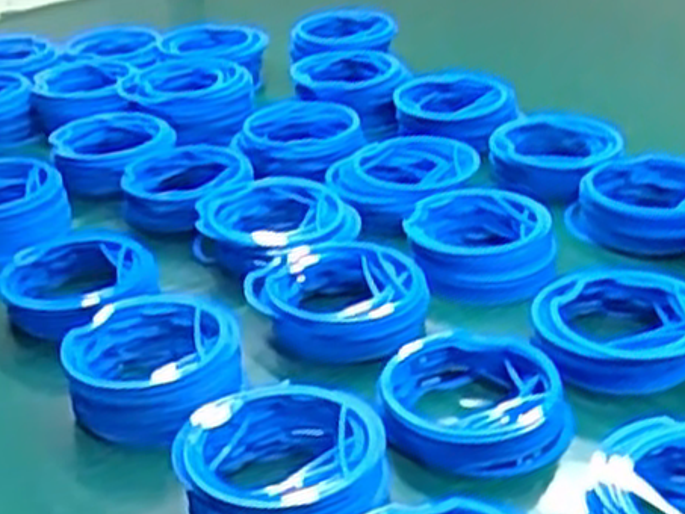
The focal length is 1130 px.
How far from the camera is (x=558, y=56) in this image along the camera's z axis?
1.775 m

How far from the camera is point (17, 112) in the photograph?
39.24 inches

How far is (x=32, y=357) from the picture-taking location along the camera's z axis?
2.318 feet

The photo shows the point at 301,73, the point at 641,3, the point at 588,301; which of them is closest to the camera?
the point at 588,301

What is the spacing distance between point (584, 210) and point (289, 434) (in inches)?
12.78

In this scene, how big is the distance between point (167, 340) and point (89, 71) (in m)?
0.423

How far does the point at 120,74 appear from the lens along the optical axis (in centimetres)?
100.8

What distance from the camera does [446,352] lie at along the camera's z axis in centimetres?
64.8

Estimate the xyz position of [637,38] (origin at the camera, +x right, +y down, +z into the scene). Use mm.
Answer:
(468, -347, 1796)

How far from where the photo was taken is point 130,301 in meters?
0.676

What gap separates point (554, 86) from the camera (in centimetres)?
179.8

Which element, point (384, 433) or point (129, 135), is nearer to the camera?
point (384, 433)

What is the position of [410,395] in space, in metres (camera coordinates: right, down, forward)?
(0.038, 0.077, 0.631)

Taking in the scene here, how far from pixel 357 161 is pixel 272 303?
0.192 m

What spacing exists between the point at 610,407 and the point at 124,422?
274 mm

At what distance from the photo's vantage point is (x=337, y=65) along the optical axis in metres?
1.024

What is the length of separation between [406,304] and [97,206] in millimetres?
309

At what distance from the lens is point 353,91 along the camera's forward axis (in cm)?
98.7

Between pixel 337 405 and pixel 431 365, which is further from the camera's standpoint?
pixel 431 365

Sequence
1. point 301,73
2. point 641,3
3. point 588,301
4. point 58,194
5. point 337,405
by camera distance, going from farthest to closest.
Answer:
point 641,3
point 301,73
point 58,194
point 588,301
point 337,405

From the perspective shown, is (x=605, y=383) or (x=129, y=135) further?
(x=129, y=135)

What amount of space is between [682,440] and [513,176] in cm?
36.1

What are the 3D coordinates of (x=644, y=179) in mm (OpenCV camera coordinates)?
(222, -57, 831)
